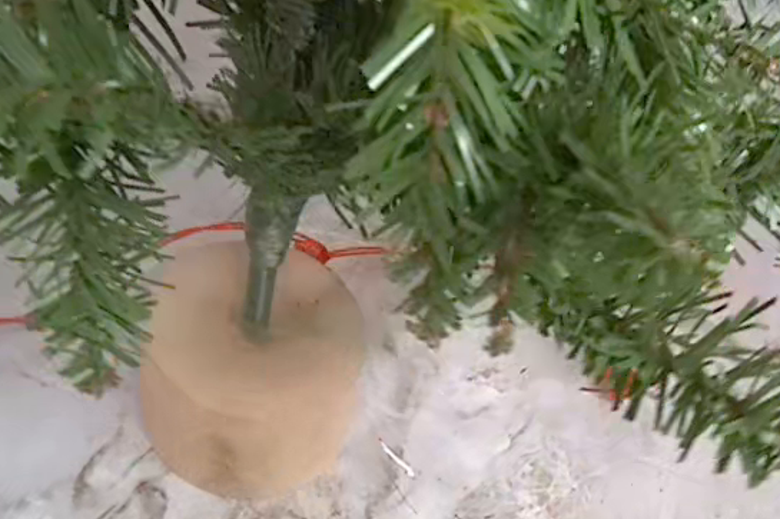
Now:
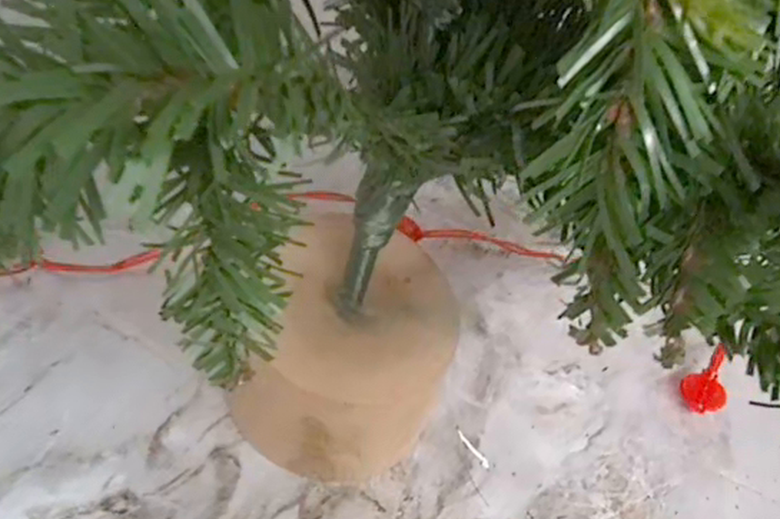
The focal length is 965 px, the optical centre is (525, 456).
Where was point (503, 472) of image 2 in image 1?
[428, 479]
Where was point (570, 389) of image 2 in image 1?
[489, 393]
